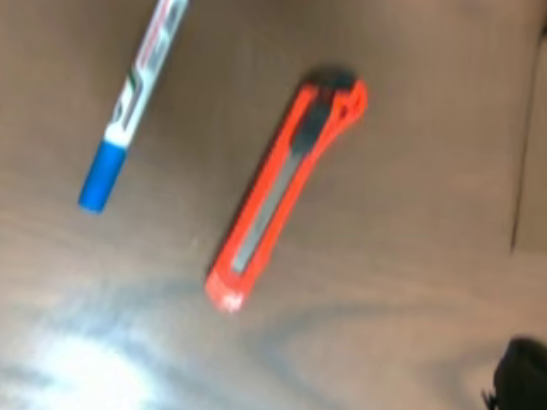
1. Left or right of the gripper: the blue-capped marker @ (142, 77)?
That's left.
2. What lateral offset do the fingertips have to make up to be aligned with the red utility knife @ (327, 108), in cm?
It comes to 5.4 centimetres right.
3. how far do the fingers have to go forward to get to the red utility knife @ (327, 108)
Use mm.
Approx. 226 millimetres.
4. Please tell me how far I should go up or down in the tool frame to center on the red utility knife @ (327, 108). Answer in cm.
Shift 3.5 centimetres down.
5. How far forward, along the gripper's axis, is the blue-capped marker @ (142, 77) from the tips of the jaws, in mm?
I'd say 222 millimetres.
